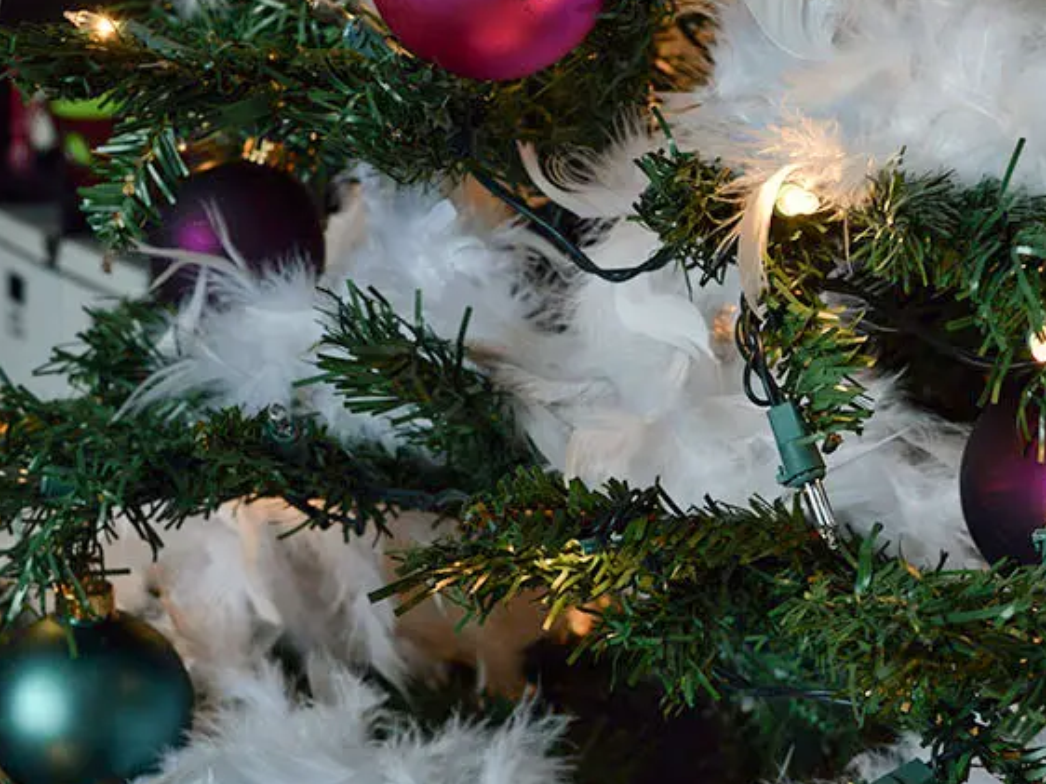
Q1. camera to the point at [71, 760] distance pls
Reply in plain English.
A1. Somewhere near 963 mm.

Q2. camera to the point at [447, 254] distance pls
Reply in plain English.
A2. Somewhere near 990 mm.

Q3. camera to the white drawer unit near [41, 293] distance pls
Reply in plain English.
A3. Somewhere near 2135 mm.

